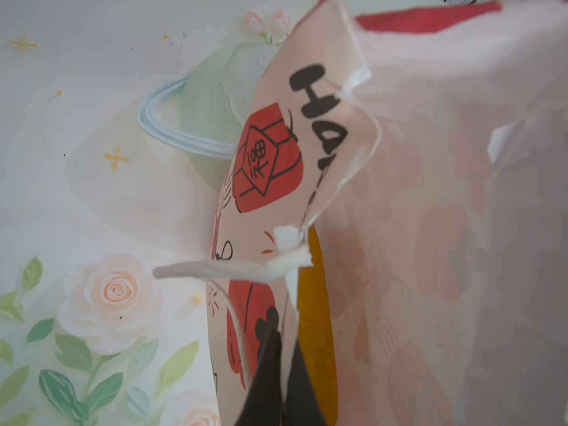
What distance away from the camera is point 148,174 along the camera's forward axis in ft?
0.90

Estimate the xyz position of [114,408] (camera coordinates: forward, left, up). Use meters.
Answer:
(0.268, 0.179, -0.194)

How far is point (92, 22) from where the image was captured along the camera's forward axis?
0.26 meters

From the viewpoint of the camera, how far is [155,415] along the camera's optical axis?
0.912 feet

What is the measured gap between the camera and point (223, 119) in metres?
0.29

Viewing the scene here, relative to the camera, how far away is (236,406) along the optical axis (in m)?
0.10

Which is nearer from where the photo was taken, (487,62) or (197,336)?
(487,62)

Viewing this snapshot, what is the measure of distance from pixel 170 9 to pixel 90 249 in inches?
10.53

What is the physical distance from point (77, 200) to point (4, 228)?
0.07 metres

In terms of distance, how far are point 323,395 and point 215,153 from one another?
244 mm

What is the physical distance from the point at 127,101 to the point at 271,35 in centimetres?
18.9

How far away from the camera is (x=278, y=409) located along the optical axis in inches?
2.51

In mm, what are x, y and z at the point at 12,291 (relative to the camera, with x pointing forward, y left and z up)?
(244, 267, -72)

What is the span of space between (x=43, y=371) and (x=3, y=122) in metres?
0.24

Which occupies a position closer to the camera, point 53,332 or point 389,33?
point 389,33

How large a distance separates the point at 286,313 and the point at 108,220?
0.28 m

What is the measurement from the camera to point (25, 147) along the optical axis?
246 mm

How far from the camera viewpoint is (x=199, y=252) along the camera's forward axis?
0.944 feet

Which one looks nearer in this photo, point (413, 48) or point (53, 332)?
point (413, 48)

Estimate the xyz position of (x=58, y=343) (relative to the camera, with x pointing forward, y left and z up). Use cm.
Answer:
(25.4, 22.9, -12.4)

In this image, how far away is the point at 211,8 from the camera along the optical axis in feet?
0.95
